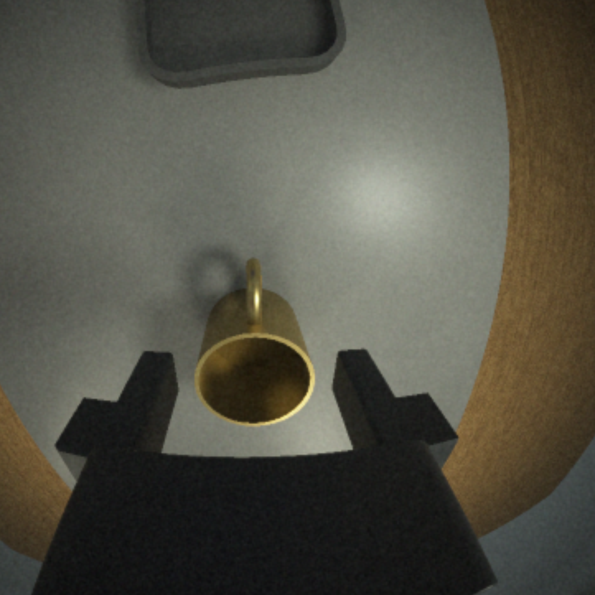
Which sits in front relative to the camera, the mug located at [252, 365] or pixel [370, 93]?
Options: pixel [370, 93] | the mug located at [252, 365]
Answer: pixel [370, 93]
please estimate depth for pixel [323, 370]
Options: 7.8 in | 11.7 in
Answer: 11.7 in
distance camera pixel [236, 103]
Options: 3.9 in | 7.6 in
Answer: 7.6 in
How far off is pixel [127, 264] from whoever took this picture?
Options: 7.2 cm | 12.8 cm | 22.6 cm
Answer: 22.6 cm
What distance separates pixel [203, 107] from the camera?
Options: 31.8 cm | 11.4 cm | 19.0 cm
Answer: 19.0 cm
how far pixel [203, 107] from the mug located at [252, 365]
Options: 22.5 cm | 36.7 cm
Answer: 22.5 cm
